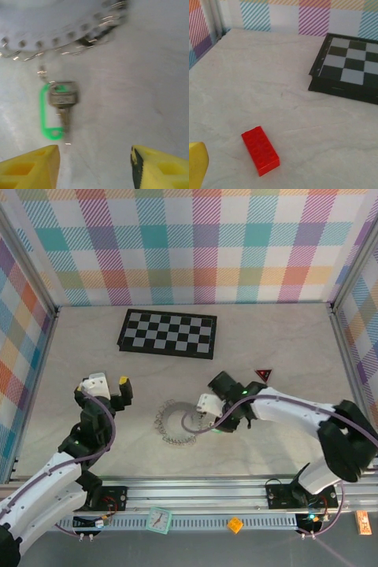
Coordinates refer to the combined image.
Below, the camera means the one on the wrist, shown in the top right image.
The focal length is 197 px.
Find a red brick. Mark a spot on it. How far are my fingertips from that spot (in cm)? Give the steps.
Where the fingertips would meet: at (306, 152), depth ≈ 9.3 cm
Red brick: at (261, 150), depth ≈ 26.7 cm
Ahead = object depth - fingertip depth = 26.7 - 9.3 = 17.4 cm
Right of the fingertips ≈ -5.9 cm
Down from the fingertips ≈ 6.3 cm
Total distance = √(ahead² + right² + down²) = √(17.4² + (-5.9)² + 6.3²) = 19.4 cm
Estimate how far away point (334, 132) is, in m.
0.32
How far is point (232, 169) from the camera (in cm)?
26.6
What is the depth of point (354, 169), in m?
0.27
